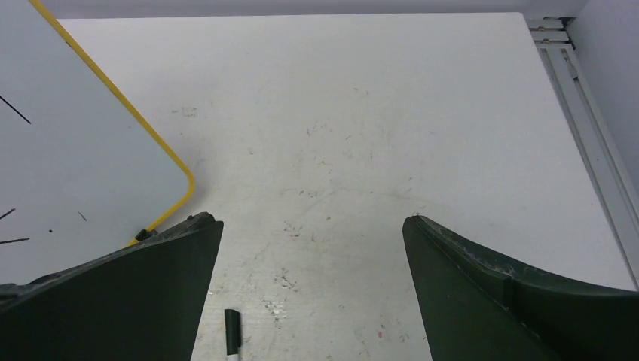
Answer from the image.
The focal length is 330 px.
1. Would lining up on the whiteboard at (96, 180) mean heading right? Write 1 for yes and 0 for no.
0
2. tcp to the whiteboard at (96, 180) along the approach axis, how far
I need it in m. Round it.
0.12 metres.
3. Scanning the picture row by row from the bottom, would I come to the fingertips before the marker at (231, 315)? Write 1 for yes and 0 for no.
0.
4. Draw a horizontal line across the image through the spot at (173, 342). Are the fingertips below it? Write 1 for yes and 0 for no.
0.
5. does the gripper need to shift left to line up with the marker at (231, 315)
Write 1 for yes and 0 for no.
1
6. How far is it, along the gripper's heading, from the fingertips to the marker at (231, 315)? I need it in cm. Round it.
2 centimetres.
